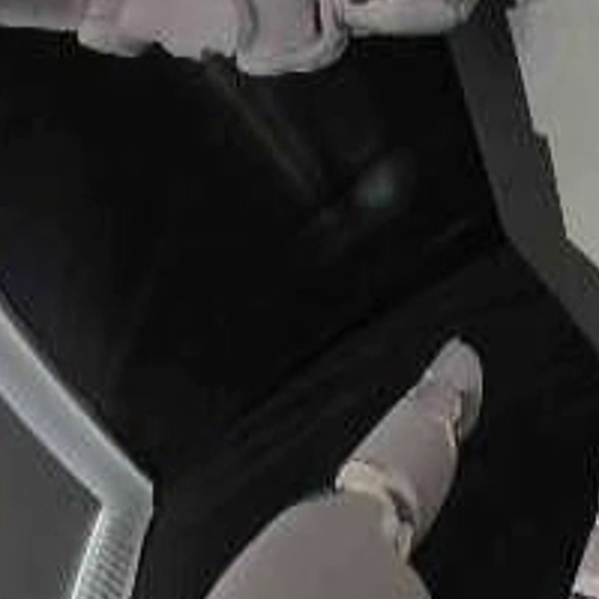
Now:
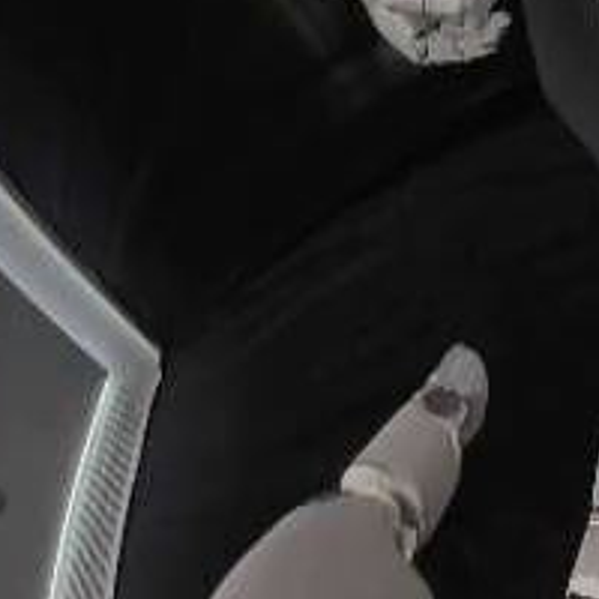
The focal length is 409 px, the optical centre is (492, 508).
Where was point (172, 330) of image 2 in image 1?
[165, 464]
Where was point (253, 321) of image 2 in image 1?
[243, 459]
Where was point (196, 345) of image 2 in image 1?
[188, 480]
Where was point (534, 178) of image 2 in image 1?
[505, 309]
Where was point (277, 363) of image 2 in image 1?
[267, 502]
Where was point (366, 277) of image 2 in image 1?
[351, 416]
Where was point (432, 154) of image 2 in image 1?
[409, 293]
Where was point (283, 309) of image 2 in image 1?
[271, 448]
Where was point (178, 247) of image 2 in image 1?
[170, 384]
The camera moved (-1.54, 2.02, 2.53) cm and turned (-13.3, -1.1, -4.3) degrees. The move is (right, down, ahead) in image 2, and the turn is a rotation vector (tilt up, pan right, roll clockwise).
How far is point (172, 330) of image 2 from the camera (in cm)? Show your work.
Match in image 1: (165, 464)
Lens distortion: too large to triangulate
Depth ~ 161.6 cm
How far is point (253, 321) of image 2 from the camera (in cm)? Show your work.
Match in image 1: (243, 459)
Lens distortion: too large to triangulate
Depth ~ 148.6 cm
